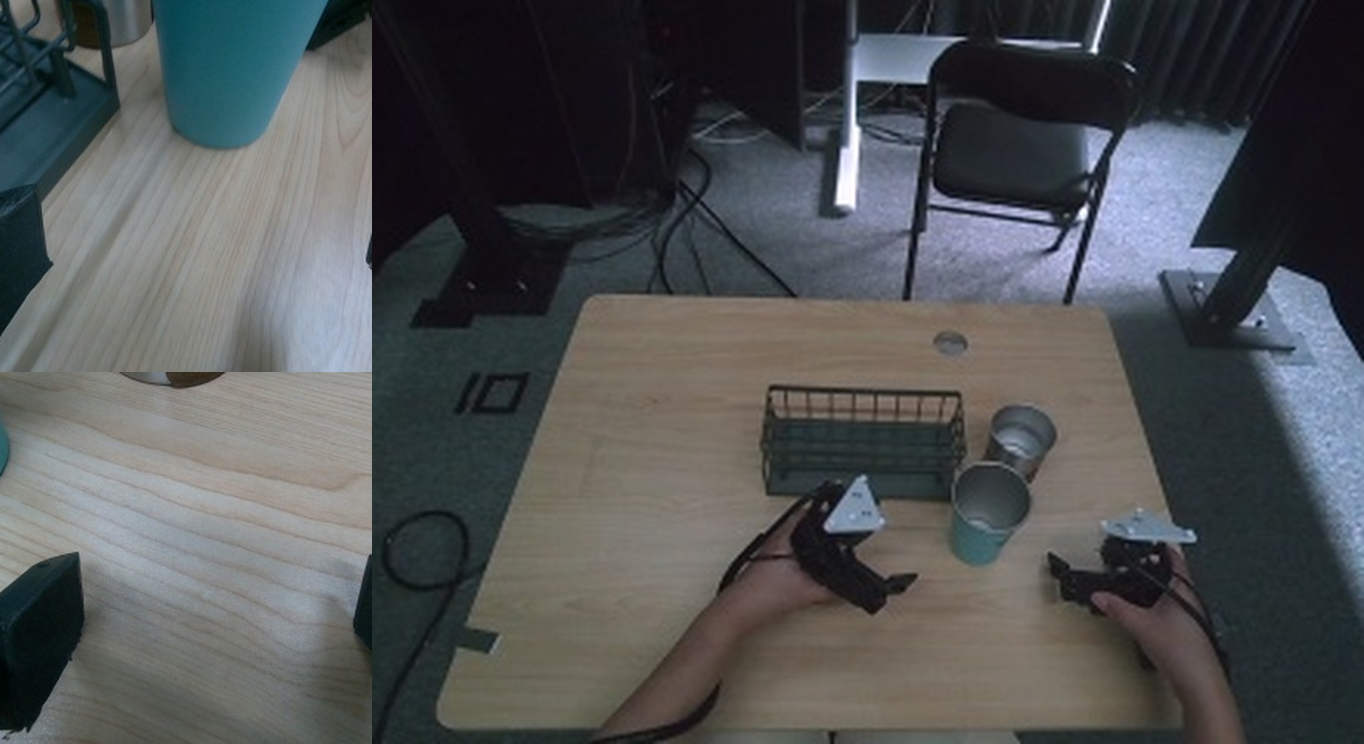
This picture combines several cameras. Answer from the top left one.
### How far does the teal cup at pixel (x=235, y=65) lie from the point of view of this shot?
Somewhere near 13 cm.

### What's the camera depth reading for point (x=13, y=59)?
Approximately 17 cm.

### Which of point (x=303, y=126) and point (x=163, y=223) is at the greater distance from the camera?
Looks like point (x=303, y=126).

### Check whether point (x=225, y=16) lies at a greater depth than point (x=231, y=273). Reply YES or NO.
NO

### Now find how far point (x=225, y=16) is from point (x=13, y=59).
It's about 12 cm.

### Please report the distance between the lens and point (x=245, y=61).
Roughly 13 cm.

